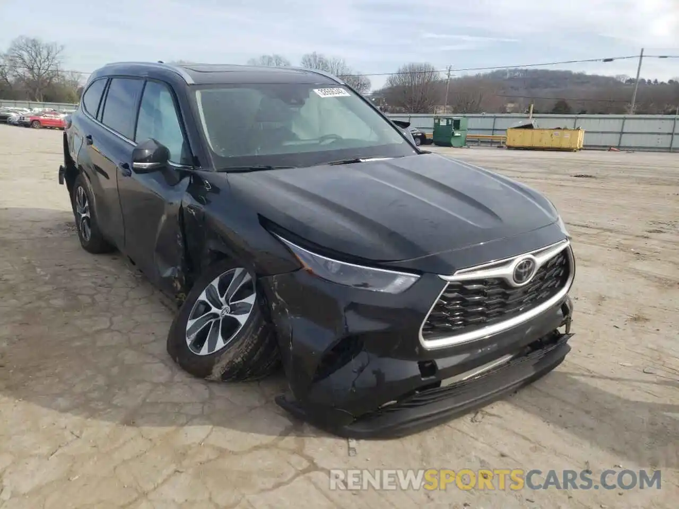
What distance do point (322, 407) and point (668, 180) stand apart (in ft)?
48.2

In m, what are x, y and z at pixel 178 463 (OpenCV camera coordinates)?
(-0.73, 0.94, 2.31)

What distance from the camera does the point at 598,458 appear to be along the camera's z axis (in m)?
2.39

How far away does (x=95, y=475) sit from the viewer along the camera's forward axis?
2234 mm

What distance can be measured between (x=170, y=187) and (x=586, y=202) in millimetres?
8329

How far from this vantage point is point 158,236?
3.31m

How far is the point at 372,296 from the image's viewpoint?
6.95 ft

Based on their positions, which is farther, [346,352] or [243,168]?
[243,168]

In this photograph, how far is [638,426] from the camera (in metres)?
2.62

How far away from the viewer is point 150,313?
12.8 feet

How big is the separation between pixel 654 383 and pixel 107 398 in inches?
123

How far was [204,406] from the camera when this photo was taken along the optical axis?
272cm

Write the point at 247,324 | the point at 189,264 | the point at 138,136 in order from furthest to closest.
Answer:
the point at 138,136
the point at 189,264
the point at 247,324

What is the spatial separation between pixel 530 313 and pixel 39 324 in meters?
3.30

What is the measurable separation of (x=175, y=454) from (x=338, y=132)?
7.47ft

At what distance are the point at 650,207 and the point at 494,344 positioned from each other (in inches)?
321

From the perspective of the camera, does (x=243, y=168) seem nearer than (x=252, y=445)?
No

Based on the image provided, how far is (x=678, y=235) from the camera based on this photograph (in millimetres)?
6738

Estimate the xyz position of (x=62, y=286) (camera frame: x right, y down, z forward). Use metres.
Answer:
(-2.36, 0.27, 4.37)

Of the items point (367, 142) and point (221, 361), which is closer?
point (221, 361)

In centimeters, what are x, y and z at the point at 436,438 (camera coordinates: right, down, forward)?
(48, 90, 251)

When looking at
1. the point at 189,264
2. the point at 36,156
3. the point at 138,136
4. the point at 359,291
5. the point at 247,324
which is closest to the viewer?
the point at 359,291

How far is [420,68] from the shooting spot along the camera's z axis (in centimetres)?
7938
